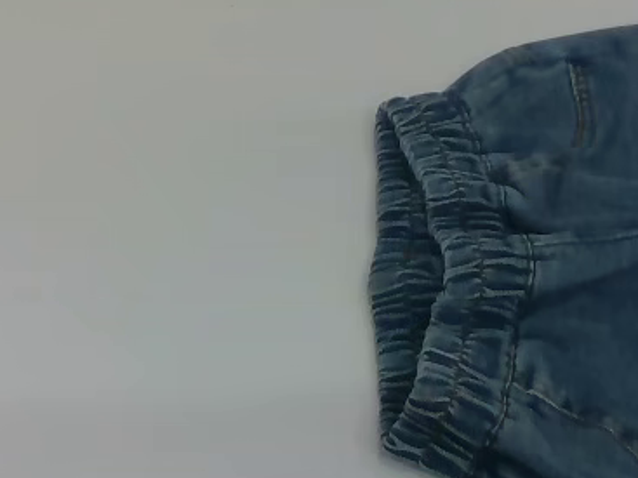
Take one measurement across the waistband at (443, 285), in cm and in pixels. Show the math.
Real size: about 7.8 cm
Edges: (371, 285), (531, 285)
Size in the image = 531 - 371 = 160 px
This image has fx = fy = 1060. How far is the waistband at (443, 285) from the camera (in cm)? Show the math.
Depth = focal length * real size / size in the image = 1060 * 7.8 / 160 = 51.7 cm
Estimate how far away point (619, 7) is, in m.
0.677
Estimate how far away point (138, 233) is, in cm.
56.1
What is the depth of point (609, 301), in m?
0.513
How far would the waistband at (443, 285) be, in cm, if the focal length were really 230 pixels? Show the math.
Depth = focal length * real size / size in the image = 230 * 7.8 / 160 = 11.2 cm
